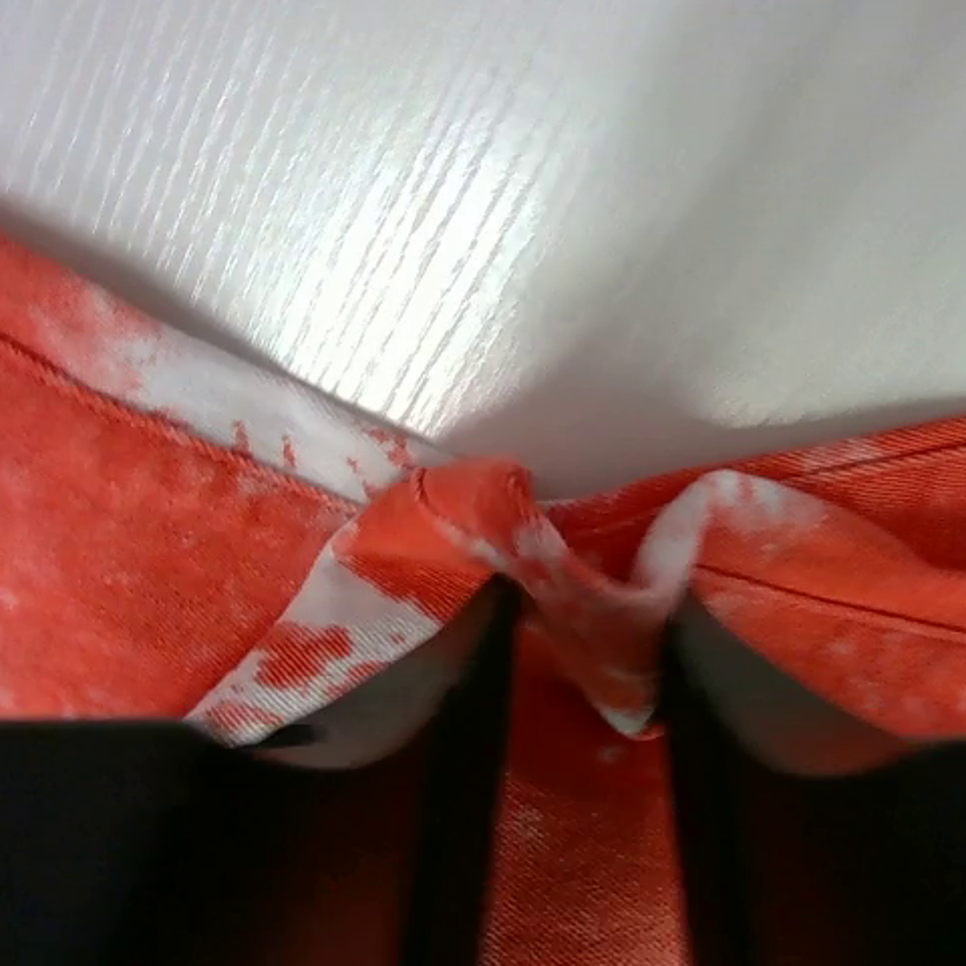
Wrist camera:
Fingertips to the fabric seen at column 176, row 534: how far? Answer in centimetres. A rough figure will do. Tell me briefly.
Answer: I estimate 8 cm.
